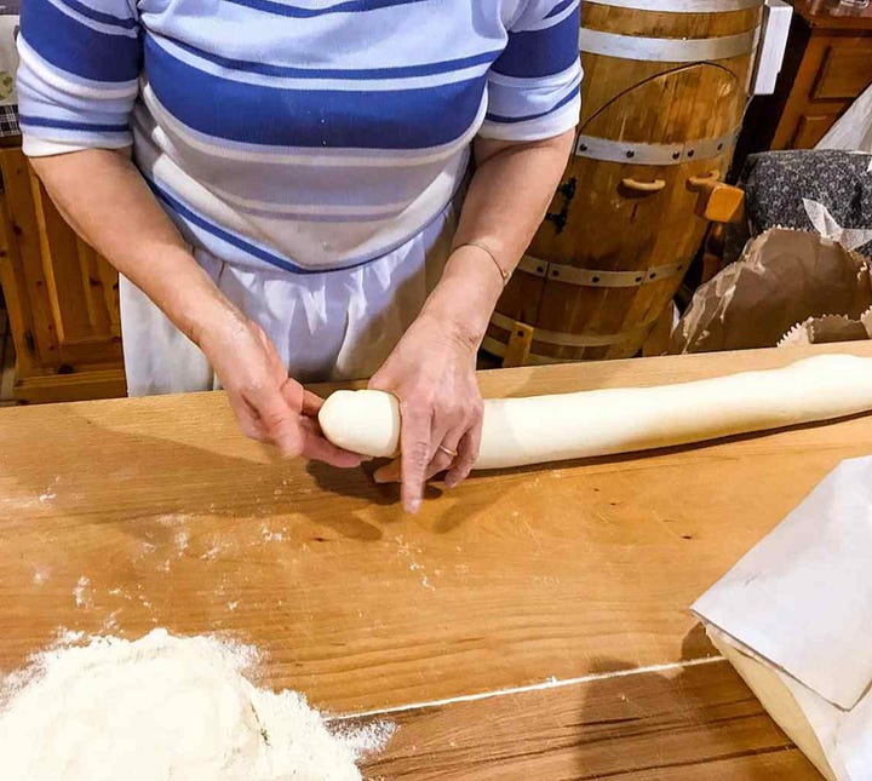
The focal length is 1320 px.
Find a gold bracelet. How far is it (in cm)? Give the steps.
Location: (489, 256)
Edge pixels: (464, 241), (510, 276)
Span in pixels = √((510 - 464)² + (276 - 241)²) = 58 px
Physical span ≈ 5.8 cm
Depth = focal length · physical span / span in pixels = 1320 · 5.8 / 58 = 132.0 cm
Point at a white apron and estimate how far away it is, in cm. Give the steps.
Location: (294, 316)
Edge pixels: (125, 357), (437, 280)
Span in pixels = √((437 - 125)² + (357 - 280)²) = 321 px
Physical span ≈ 33.7 cm
Depth = focal length · physical span / span in pixels = 1320 · 33.7 / 321 = 138.6 cm
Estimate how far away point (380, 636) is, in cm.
117.2
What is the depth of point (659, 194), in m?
1.96
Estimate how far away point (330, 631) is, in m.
1.17
